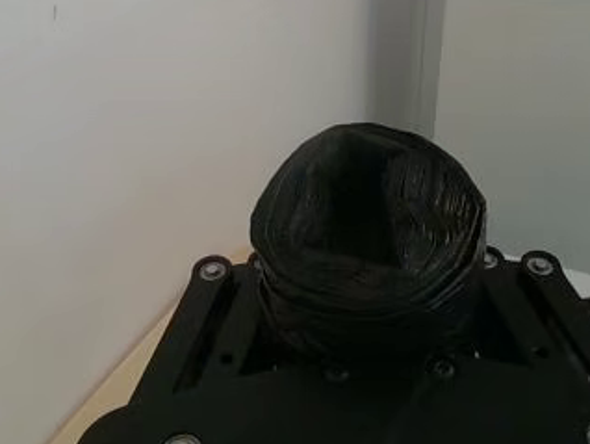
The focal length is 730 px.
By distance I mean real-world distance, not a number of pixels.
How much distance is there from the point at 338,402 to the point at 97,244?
0.259 metres

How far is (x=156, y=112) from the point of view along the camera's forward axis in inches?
15.03

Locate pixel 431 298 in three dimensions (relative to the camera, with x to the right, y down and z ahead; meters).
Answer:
(0.024, 0.013, 0.130)

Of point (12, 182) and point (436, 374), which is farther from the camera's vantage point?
point (12, 182)

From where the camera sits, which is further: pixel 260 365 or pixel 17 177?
pixel 17 177

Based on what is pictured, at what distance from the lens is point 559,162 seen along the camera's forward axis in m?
0.737

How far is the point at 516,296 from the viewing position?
5.86 inches

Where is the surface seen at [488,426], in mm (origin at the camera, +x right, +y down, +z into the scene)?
(31, 33, 120)

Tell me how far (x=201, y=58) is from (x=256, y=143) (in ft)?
0.375

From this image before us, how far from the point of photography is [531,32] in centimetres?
68.2

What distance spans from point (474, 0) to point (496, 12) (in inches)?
0.96

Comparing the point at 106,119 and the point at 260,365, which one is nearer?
the point at 260,365

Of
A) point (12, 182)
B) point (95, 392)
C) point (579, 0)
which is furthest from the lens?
point (579, 0)

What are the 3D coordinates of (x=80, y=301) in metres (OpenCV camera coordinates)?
(-0.101, 0.037, 0.364)

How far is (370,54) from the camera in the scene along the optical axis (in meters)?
0.711

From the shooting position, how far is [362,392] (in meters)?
0.129

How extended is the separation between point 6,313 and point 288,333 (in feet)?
0.700

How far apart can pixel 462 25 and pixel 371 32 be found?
0.301ft

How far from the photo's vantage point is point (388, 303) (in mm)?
129

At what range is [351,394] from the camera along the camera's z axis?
12.9 centimetres

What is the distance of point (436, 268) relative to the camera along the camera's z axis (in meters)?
0.132

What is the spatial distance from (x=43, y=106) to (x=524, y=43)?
52.2 centimetres

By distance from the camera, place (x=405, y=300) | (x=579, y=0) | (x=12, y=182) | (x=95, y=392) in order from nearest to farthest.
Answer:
(x=405, y=300) → (x=12, y=182) → (x=95, y=392) → (x=579, y=0)
